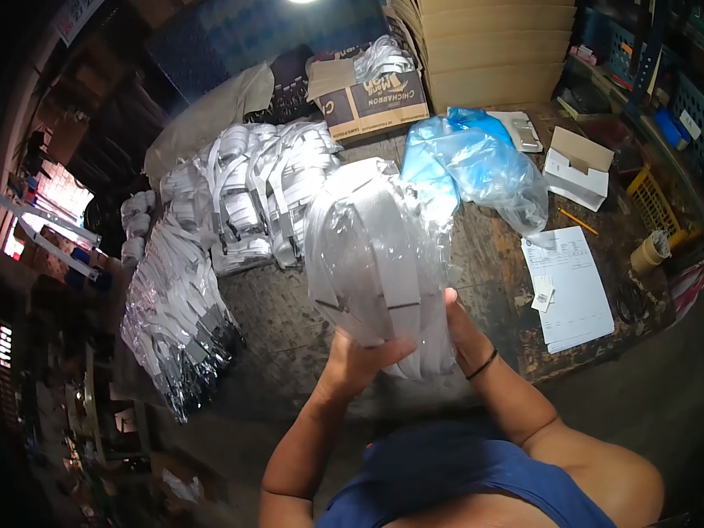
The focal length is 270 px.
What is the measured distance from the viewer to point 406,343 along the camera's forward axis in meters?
0.27

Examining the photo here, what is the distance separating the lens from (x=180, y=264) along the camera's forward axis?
0.88m

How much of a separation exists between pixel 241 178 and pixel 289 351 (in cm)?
54.7

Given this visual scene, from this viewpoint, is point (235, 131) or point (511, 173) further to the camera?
point (235, 131)

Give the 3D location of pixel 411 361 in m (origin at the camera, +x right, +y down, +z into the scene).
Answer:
(0.065, 0.109, 0.282)

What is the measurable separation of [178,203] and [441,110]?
110.8 cm

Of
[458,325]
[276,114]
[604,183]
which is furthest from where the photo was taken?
[276,114]

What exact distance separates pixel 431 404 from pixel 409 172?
657mm

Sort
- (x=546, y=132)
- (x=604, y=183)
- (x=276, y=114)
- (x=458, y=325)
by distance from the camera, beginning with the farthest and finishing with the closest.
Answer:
(x=276, y=114) > (x=546, y=132) > (x=604, y=183) > (x=458, y=325)

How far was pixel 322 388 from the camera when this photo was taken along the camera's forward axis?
285 millimetres

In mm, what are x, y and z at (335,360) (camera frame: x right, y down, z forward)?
(-20, 107, 289)

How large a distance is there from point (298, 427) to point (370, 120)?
2.742 feet

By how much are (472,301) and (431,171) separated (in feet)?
1.32

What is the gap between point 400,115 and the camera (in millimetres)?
766

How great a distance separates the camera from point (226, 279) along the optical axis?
89.8cm

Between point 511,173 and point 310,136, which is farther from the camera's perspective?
point 310,136

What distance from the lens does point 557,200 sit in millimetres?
639

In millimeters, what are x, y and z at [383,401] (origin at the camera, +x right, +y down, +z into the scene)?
(71, 339, 601)

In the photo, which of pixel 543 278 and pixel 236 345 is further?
pixel 236 345

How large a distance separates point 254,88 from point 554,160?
4.331 ft

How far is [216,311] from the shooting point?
793 mm

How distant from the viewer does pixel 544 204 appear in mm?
588

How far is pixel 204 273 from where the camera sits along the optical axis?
34.11 inches
